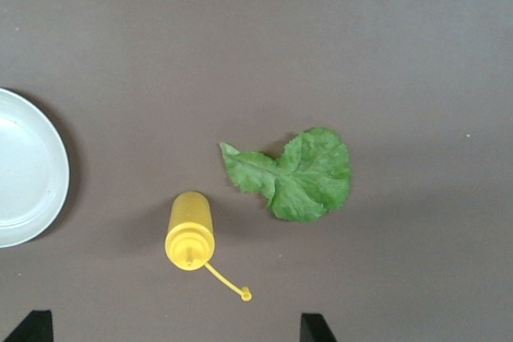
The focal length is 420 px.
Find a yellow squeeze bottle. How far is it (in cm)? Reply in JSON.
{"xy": [189, 244], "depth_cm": 39.2}
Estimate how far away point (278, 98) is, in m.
0.514
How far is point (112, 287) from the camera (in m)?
0.558
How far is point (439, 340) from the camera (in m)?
0.585
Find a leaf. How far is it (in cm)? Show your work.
Location: (306, 184)
Opposite edges: (237, 186), (349, 168)
Span in the image = sqrt((349 - 237)^2 + (186 - 168)^2) = 113 px
Physical span ≈ 14.2 cm
Depth = focal length * physical span / span in the image = 420 * 14.2 / 113 = 52.8 cm
